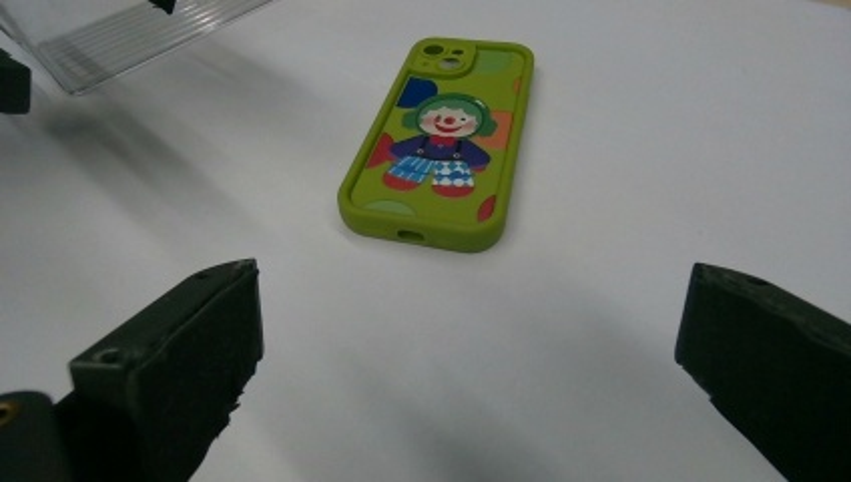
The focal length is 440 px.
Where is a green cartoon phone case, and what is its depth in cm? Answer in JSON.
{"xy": [424, 195], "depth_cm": 19.5}
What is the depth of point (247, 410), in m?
0.15
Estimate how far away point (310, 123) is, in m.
0.25
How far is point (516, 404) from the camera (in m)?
0.15
